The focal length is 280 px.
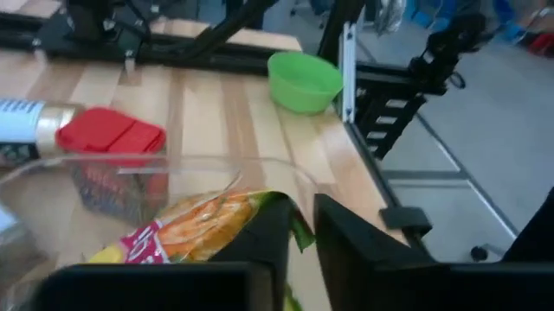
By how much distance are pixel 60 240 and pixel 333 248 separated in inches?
9.40

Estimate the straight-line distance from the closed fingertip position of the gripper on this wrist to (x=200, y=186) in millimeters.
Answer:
201

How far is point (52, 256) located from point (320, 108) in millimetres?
346

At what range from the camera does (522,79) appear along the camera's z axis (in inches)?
130.56

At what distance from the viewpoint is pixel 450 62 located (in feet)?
1.735

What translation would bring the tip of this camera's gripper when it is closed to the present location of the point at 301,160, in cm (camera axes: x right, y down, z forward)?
(1.8, -1.6, 24.0)

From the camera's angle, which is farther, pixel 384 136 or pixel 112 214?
pixel 384 136

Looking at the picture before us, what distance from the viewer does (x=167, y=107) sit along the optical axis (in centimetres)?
36.4

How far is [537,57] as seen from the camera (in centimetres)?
413.8

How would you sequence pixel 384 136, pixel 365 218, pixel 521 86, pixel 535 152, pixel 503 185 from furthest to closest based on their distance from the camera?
pixel 521 86 → pixel 535 152 → pixel 503 185 → pixel 384 136 → pixel 365 218

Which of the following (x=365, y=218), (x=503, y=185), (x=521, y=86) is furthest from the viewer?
(x=521, y=86)

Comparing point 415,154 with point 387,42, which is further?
point 387,42

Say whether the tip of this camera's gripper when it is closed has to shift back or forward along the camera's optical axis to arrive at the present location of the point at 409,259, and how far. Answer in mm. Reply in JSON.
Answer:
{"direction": "back", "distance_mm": 51}

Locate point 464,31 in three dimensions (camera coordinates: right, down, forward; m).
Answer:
(0.323, -0.221, 0.481)

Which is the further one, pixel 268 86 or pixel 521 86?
pixel 521 86

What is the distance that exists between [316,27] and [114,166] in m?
3.317

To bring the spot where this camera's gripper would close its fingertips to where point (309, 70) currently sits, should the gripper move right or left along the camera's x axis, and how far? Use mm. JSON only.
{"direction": "right", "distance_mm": 40}

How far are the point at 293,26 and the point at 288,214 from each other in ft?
10.577

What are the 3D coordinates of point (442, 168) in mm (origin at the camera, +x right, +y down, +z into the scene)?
(1050, 69, 1782)

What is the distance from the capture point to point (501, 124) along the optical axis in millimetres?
2370

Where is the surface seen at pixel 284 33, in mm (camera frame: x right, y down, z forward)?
(56, -1259, 2808)

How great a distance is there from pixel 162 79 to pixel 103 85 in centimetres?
7.5

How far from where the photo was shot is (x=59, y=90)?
34.2 centimetres

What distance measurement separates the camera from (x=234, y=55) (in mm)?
471

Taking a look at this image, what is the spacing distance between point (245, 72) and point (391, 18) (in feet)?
6.330

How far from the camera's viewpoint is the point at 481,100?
103.37 inches

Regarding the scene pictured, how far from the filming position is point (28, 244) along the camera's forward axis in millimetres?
189
